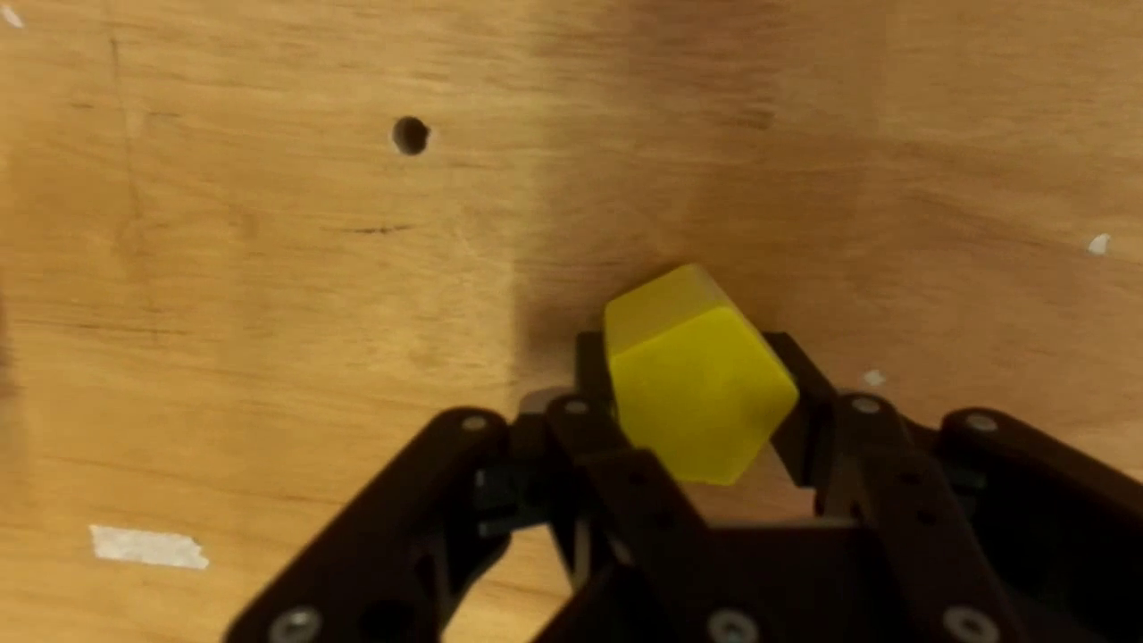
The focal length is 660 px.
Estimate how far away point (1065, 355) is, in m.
0.16
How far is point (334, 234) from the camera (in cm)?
18.1
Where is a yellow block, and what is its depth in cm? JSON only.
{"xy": [705, 394], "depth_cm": 13.9}
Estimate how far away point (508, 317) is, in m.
0.18
